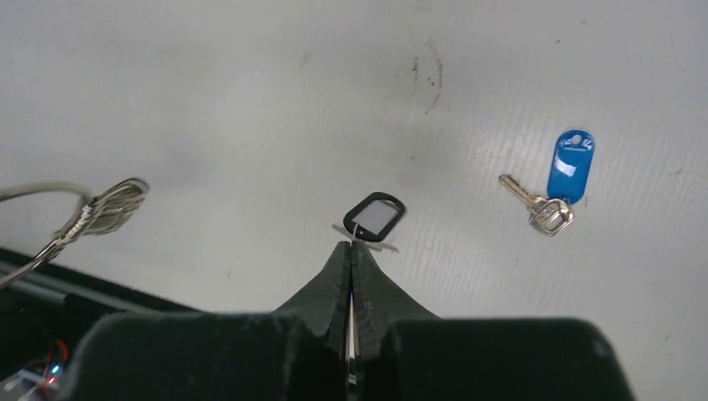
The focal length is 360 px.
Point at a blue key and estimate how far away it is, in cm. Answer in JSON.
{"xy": [573, 152], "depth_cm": 22.6}
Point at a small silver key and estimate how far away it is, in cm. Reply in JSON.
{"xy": [552, 215], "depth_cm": 23.7}
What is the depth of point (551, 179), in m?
0.23
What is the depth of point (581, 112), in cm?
22.1
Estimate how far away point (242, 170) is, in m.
0.28
